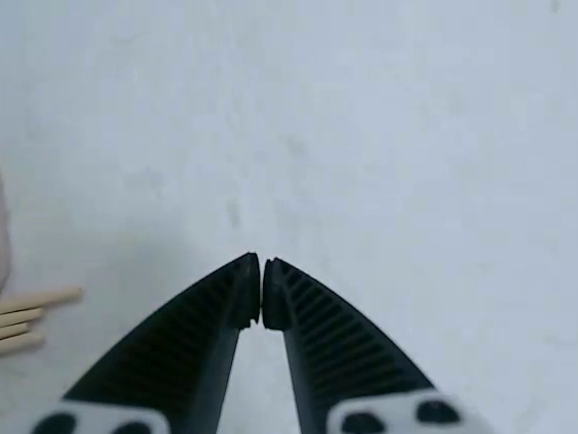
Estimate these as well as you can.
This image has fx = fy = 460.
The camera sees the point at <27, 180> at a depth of 21.2 cm.
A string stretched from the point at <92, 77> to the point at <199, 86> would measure 5.2 cm.
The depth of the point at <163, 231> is 20.7 cm.
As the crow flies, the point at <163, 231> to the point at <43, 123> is 7.8 cm.
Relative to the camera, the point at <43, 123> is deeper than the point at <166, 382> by 12.8 cm.
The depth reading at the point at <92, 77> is 21.6 cm.
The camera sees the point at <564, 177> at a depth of 20.3 cm.
